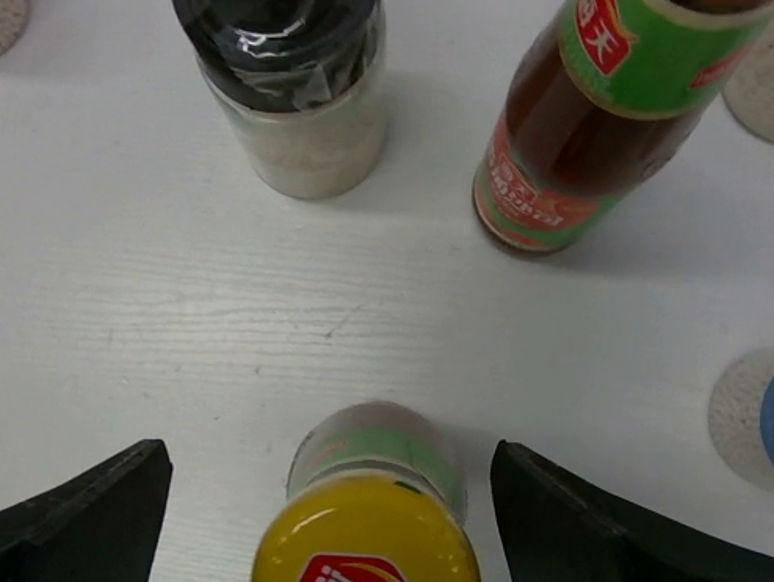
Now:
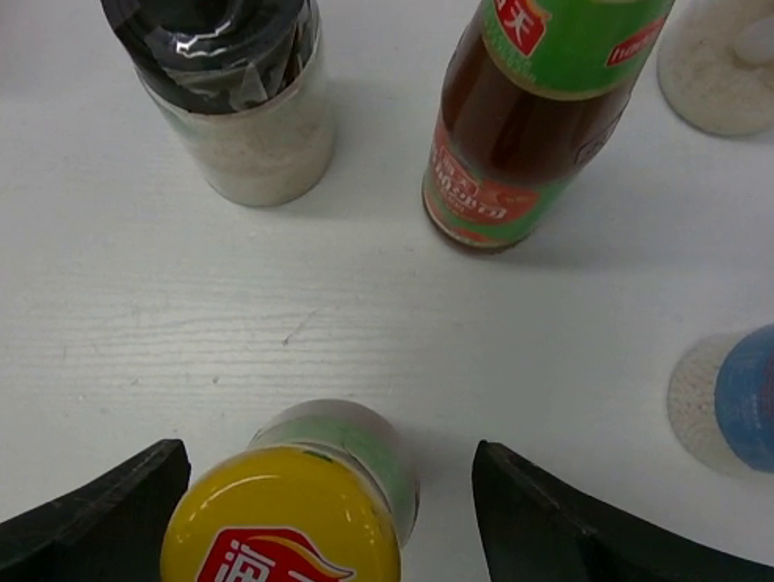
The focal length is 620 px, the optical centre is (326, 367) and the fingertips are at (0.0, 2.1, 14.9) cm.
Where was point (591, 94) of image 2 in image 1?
[668, 115]
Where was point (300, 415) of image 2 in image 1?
[355, 422]
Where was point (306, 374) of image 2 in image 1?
[347, 368]
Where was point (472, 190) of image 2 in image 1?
[529, 197]
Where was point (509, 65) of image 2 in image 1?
[587, 82]
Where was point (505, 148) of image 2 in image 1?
[568, 158]
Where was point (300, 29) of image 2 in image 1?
[368, 32]
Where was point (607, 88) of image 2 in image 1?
[684, 110]
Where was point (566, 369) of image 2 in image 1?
[606, 375]
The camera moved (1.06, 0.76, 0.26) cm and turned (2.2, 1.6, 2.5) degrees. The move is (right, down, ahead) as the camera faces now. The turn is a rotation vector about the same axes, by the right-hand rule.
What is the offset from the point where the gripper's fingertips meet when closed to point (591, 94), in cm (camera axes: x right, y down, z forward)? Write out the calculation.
Match in image 1: (668, 115)
Lens distortion: small
Corrected for the turn = (668, 115) rotated by (-2.2, -1.6, -2.5) degrees = (630, 132)
Parallax in x = 630 - 591 = 39 px
Pixels from centre = 630 - 326 = 304 px
Depth = (focal length * move right - pixels from centre * move ahead) / parallax = (620 * 1.06 - 304 * 0.26) / 39 = (657.2 - 79.04) / 39 = 578.16 / 39 = 14.8 cm
Right of the camera = (x - centre x) * depth / focal length = (591 - 326) * 14.8 / 620 = 6.3 cm
Down from the camera = (y - centre y) * depth / focal length = (94 - 367) * 14.8 / 620 = -6.5 cm
Offset = (right, down, depth) - fingertips = (6.3, -6.5, 14.8) - (0.0, 2.1, 14.9) = (6.3, -8.6, -0.1) cm
Would closing now pinch that exact spot? no
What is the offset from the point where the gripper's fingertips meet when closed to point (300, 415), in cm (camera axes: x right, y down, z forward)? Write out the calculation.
Match in image 1: (355, 422)
Lens distortion: small
Corrected for the turn = (355, 422) rotated by (-2.2, -1.6, -2.5) degrees = (341, 445)
Parallax in x = 341 - 300 = 41 px
Pixels from centre = 341 - 326 = 15 px
Depth = (focal length * move right - pixels from centre * move ahead) / parallax = (620 * 1.06 - 15 * 0.26) / 41 = (657.2 - 3.9) / 41 = 653.3 / 41 = 15.9 cm
Right of the camera = (x - centre x) * depth / focal length = (300 - 326) * 15.9 / 620 = -0.7 cm
Down from the camera = (y - centre y) * depth / focal length = (415 - 367) * 15.9 / 620 = 1.2 cm
Offset = (right, down, depth) - fingertips = (-0.7, 1.2, 15.9) - (0.0, 2.1, 14.9) = (-0.7, -0.9, 1.0) cm
Would closing now pinch that exact spot? maybe
